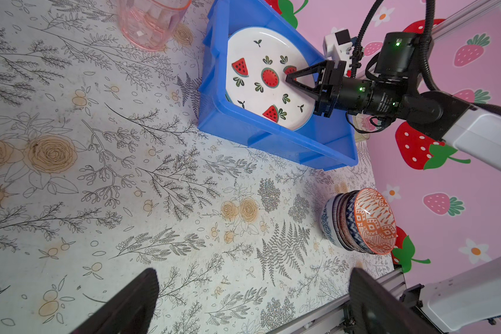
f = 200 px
Operator: Should someone behind the camera, looking the same way, grab the pink tumbler with their right or left hand to avoid reaching across their body?
Robot: Left.
Operator: Is the pink tumbler inside a full-height crop that spans from the image's left edge to the gripper?
Robot: Yes.
